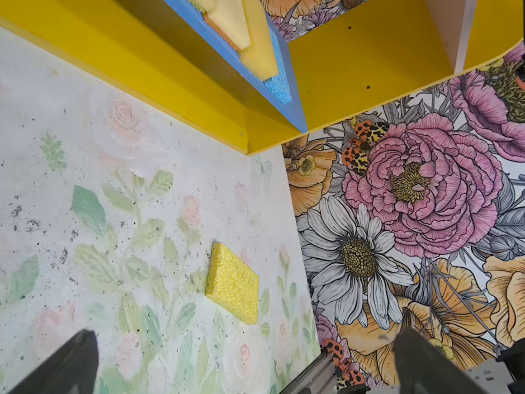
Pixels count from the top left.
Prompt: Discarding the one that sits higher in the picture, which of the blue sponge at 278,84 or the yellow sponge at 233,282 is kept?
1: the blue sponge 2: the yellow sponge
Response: 2

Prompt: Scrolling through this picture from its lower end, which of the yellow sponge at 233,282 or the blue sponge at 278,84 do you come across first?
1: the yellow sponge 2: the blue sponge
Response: 1

